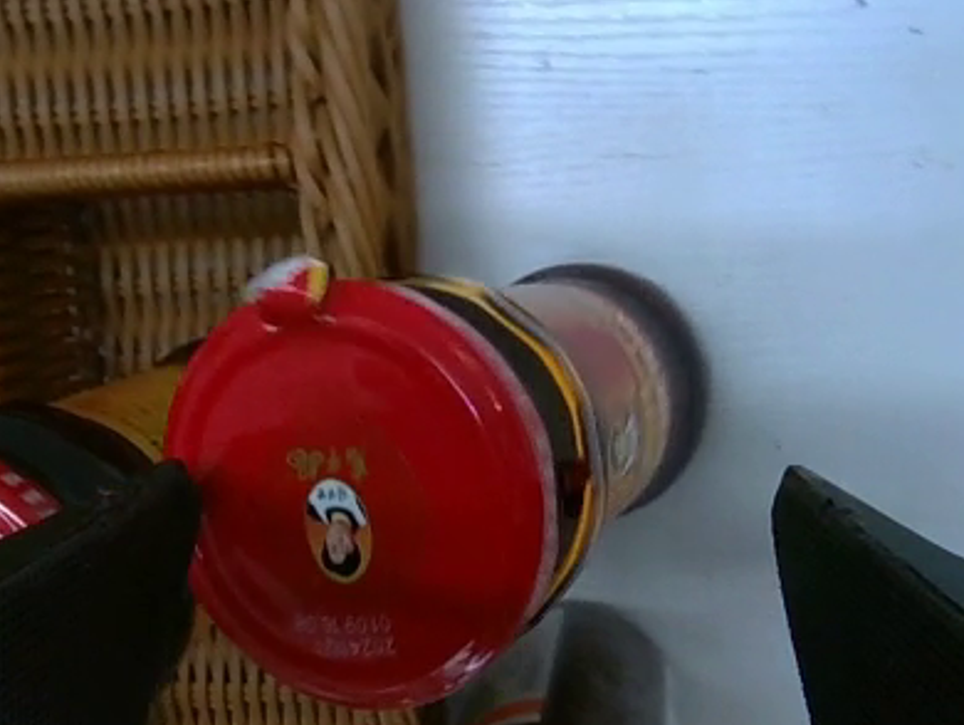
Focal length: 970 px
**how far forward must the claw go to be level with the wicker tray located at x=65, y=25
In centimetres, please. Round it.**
16 cm

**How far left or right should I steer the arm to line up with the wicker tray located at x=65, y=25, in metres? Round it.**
0.12 m to the left

